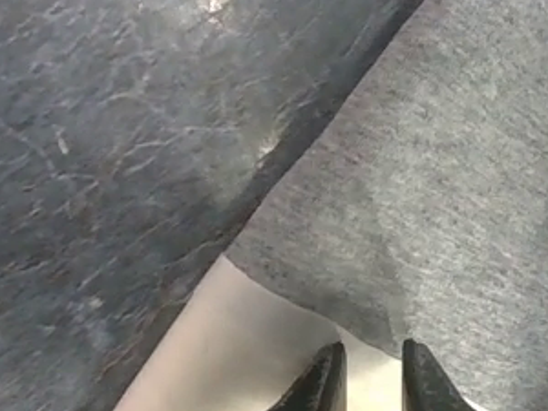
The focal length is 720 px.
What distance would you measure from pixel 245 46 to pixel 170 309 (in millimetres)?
48

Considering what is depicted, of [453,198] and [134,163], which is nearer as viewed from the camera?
[134,163]

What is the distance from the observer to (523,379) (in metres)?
0.171

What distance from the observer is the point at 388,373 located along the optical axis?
0.513 feet

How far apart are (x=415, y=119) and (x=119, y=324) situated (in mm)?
67

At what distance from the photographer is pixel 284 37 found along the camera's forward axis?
0.405 feet

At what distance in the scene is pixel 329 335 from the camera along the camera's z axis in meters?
0.147

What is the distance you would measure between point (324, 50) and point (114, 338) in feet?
0.205

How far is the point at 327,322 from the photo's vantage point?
146mm

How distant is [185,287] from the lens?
0.132 meters

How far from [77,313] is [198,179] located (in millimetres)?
30

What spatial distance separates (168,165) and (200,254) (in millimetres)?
18

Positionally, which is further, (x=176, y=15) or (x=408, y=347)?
(x=408, y=347)

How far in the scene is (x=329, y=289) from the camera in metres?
0.144

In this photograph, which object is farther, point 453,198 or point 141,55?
point 453,198

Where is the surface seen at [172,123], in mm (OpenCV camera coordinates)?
(-16, -13, 121)

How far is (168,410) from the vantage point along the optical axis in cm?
13.7

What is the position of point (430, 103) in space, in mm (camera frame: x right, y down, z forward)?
(30, -20, 138)

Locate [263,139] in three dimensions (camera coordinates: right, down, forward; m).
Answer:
(-0.001, -0.011, 0.128)

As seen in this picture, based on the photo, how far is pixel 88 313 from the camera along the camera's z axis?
127 millimetres
